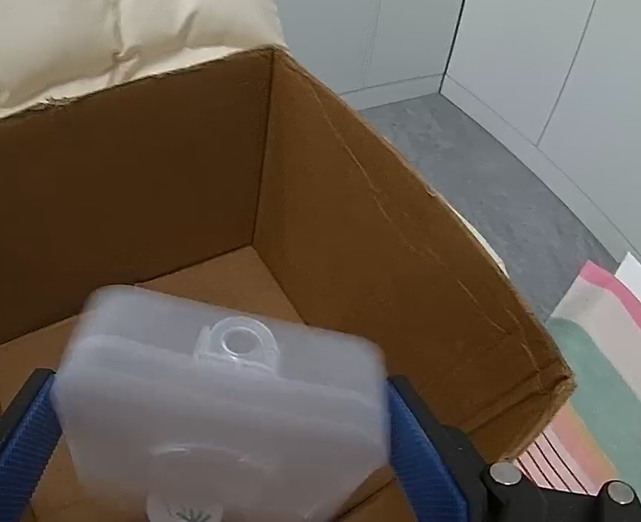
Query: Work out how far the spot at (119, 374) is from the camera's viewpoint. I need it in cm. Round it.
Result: The spot at (119, 374) sits about 9 cm away.
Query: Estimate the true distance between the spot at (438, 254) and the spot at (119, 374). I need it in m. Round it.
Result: ~0.19 m
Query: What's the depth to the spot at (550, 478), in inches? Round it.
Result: 12 in, roughly.
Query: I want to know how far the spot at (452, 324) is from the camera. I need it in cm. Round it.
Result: The camera is 25 cm from the spot at (452, 324).
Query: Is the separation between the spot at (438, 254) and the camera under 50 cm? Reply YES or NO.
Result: YES
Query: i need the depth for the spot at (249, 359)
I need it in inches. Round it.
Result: It's 4 in away.
